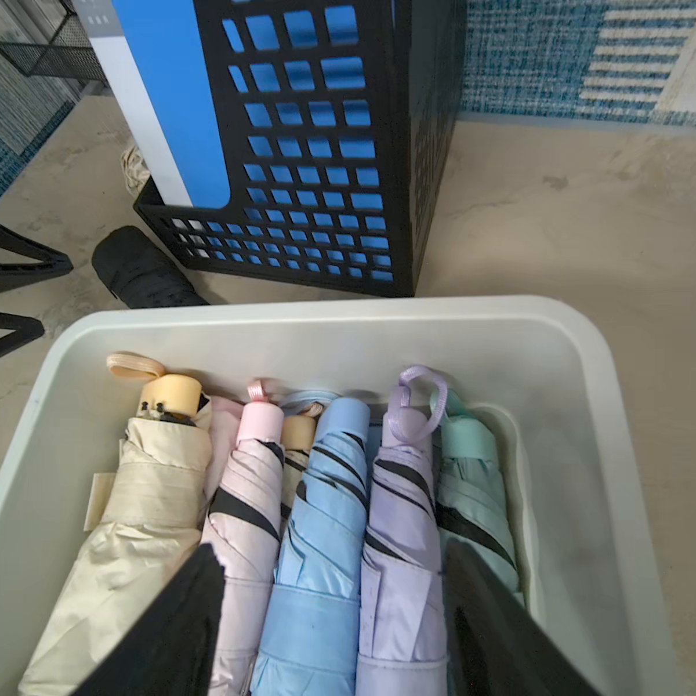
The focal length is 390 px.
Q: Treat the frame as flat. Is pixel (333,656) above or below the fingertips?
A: below
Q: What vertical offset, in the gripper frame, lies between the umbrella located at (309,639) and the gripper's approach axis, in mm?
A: 109 down
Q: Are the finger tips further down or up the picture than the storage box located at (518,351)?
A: down
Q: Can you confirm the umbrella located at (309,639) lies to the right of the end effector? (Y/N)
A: N
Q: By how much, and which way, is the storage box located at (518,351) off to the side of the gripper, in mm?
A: 91 to the right
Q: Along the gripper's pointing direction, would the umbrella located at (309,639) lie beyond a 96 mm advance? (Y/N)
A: N
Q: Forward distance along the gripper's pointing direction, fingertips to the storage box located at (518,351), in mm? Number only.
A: 111
